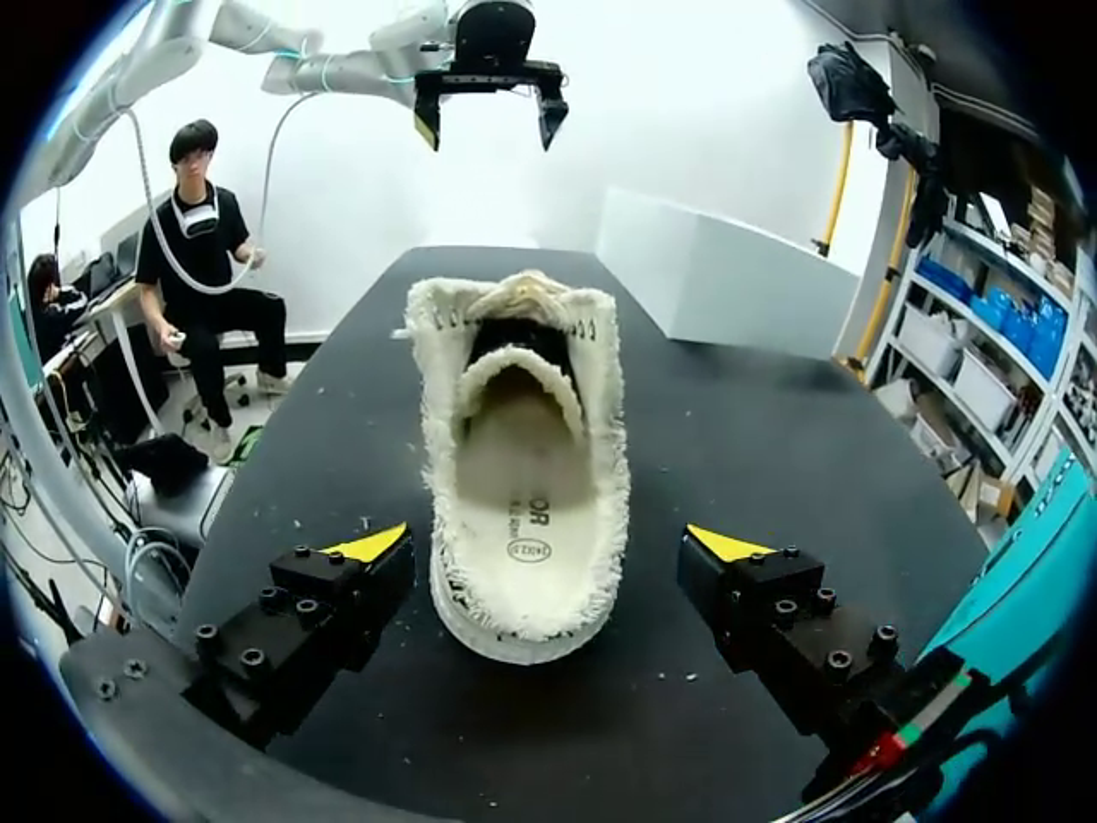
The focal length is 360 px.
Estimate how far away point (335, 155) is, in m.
1.061
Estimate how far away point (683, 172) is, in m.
1.211
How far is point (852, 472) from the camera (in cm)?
22.7
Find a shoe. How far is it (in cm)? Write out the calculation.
Pixel: (516, 355)
Endpoints: (426, 478), (625, 456)
Span in pixels = √((625 - 426)² + (478 - 456)²) = 200 px
Real span ≈ 7.5 cm
Distance from the camera = focal length × real span / span in pixels = 360 × 7.5 / 200 = 13.5 cm
